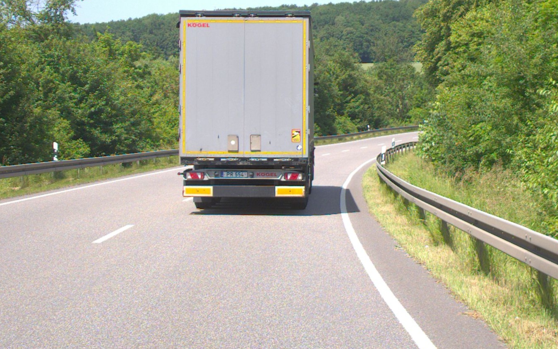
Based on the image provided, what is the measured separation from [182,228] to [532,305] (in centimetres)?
1208

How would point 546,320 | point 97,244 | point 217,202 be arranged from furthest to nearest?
point 217,202 → point 97,244 → point 546,320

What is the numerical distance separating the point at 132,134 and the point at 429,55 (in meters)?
17.8

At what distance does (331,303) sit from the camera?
1352 cm

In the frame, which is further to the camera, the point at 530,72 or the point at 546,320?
the point at 530,72

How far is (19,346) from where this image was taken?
1059 cm

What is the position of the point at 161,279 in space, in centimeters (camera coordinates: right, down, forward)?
(-126, 112, 1555)

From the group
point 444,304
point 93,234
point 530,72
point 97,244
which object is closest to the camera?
point 444,304

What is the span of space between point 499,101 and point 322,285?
2156 centimetres

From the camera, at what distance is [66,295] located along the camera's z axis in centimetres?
1408

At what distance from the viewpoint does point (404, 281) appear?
1554 centimetres

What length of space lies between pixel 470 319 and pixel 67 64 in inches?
1915

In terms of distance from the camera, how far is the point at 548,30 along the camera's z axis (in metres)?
36.8

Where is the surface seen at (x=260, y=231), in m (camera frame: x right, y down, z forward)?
(-0.31, 0.93, 23.74)

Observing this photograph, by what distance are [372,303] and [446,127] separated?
3914cm

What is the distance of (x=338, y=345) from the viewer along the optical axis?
35.4 ft

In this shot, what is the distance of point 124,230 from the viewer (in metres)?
23.5

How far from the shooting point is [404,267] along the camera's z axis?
17.2m

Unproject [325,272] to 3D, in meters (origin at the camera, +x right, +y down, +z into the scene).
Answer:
(0.53, 1.11, 16.59)

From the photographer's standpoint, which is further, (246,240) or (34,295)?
(246,240)

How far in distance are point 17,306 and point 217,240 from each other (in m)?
8.66

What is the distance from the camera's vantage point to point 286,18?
27050 mm

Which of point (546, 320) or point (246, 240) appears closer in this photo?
point (546, 320)
